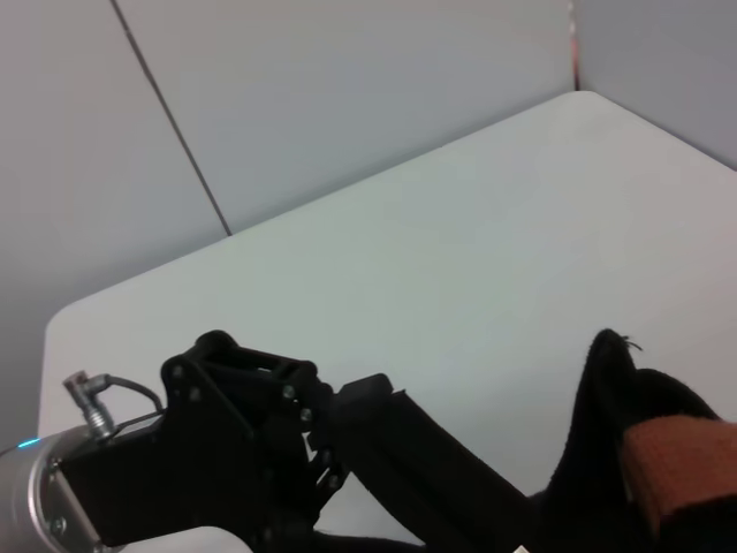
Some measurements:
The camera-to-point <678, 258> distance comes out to 49.9 centimeters.
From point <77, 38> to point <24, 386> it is 36.0 centimeters.
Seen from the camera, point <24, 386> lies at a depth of 71.2 centimeters.
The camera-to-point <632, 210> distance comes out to 55.5 centimeters.
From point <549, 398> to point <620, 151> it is 28.6 centimeters.
